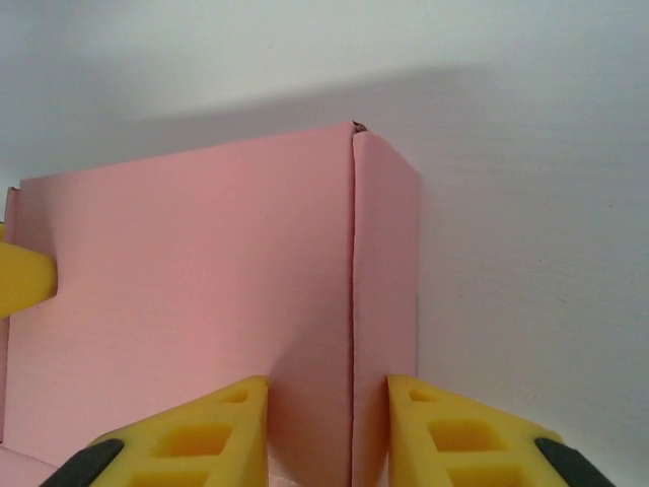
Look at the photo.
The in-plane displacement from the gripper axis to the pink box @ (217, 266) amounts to 2.7 cm to the left and 2.7 cm up.
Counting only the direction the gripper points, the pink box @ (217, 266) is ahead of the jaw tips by 1.4 cm.
